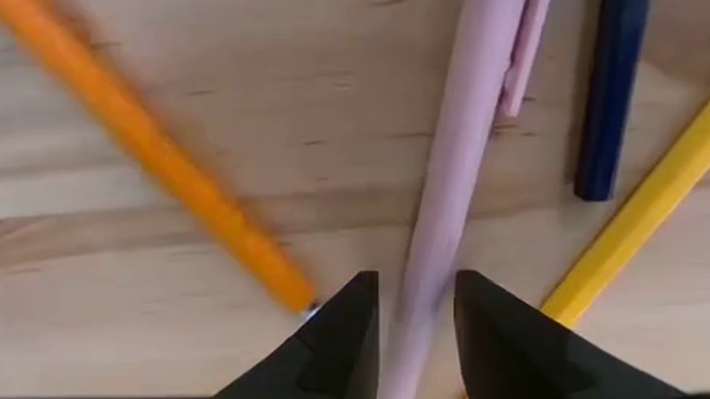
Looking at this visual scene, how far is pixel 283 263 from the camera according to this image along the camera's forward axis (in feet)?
0.348

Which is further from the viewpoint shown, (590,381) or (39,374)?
(39,374)

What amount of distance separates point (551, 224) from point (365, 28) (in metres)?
0.052

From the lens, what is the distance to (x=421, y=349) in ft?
0.377

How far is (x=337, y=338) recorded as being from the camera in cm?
7.2

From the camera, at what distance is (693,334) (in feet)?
0.362

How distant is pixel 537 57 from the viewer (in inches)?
3.25

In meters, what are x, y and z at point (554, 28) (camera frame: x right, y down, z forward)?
(0.032, -0.027, 0.080)

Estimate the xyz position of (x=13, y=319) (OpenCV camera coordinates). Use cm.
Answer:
(-8.0, 2.8, 12.0)

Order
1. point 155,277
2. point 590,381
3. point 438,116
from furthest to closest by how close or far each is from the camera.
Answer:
1. point 155,277
2. point 438,116
3. point 590,381

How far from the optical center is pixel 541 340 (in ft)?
0.235

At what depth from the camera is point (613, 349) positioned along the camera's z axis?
11.4 cm

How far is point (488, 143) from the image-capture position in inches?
3.57

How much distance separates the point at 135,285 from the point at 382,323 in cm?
5.5

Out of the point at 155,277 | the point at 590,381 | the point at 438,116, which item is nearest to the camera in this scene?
the point at 590,381

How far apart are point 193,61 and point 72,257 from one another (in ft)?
0.176

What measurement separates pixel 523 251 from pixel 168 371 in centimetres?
9.0

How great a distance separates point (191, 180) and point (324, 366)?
49 mm

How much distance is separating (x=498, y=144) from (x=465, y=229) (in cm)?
1.9

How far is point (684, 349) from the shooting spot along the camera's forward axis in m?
0.113

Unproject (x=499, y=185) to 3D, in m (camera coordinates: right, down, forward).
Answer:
(0.027, -0.003, 0.095)

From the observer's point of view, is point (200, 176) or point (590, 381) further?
point (200, 176)

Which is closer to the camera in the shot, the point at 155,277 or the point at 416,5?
the point at 416,5
